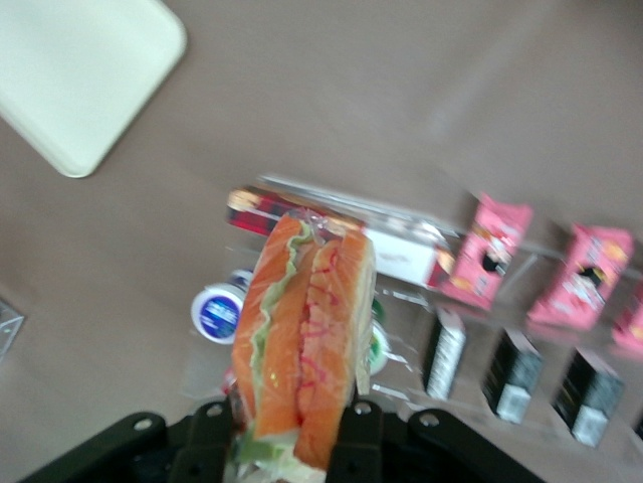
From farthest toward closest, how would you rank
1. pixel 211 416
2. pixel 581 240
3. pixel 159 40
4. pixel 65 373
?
1. pixel 65 373
2. pixel 159 40
3. pixel 581 240
4. pixel 211 416

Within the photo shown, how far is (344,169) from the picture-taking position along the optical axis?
496 millimetres

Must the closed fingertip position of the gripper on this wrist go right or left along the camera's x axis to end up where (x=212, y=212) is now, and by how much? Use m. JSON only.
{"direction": "left", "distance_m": 0.145}

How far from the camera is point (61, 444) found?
630 mm

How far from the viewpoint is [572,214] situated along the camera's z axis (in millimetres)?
465

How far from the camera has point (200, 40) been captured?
49.5 centimetres

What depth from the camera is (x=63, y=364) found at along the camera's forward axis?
1.984 feet

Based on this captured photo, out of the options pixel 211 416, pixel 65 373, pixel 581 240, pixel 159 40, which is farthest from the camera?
pixel 65 373

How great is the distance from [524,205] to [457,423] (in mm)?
436

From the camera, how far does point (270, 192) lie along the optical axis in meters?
0.440

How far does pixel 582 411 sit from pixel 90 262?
638 mm

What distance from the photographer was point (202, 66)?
1.640 ft

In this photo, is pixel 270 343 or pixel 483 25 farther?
pixel 483 25

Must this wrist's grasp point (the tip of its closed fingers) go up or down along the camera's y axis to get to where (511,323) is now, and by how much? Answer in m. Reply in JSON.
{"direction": "down", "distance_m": 0.048}

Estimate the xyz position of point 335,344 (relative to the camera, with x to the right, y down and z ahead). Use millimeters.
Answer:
(3, 32, 121)

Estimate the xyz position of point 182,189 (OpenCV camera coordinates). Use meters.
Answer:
(-0.197, -0.072, 0.531)

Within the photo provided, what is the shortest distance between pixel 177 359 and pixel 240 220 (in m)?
0.289

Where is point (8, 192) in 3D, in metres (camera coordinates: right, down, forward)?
(-0.472, -0.073, 0.570)

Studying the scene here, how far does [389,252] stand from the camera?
392 mm

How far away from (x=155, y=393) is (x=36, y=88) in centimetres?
47.2

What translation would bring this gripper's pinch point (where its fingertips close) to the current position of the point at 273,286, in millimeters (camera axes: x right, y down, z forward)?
(-9, -37, -12)

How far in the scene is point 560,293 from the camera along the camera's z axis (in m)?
0.419

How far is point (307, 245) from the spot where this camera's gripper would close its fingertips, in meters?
0.052

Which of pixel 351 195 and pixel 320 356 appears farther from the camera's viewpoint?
pixel 351 195

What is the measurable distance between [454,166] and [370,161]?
4.09 inches

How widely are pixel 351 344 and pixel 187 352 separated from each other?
1.679ft
